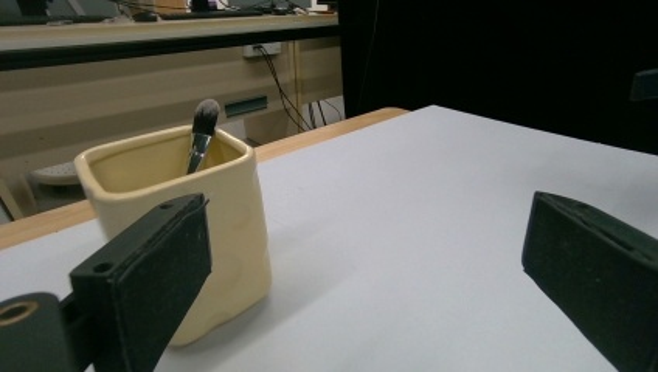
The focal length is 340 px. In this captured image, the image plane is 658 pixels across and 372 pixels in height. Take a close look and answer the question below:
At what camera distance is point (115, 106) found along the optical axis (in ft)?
3.97

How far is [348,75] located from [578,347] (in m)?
1.48

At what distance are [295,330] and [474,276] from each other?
0.14m

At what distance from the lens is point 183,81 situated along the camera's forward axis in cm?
131.7

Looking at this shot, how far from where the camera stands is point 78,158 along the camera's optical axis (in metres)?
0.18

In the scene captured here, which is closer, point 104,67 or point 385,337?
point 385,337

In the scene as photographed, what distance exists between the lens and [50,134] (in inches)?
44.18

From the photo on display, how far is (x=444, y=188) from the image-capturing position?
0.37 m

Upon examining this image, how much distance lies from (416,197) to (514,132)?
263 mm

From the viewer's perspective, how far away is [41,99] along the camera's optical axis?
42.20 inches

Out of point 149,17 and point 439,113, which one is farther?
point 149,17

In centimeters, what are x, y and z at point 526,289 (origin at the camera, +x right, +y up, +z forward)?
(14.1, -7.4, 23.9)

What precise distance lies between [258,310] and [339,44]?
5.663 feet

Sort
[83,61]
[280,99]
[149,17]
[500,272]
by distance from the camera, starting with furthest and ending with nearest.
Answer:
1. [280,99]
2. [149,17]
3. [83,61]
4. [500,272]

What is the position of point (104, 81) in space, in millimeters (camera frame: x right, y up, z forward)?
(-779, 364, 1157)

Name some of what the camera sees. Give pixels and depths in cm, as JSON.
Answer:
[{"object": "brush", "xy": [202, 134], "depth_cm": 21.7}]

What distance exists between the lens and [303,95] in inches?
67.92

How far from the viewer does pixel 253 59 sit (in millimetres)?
1467
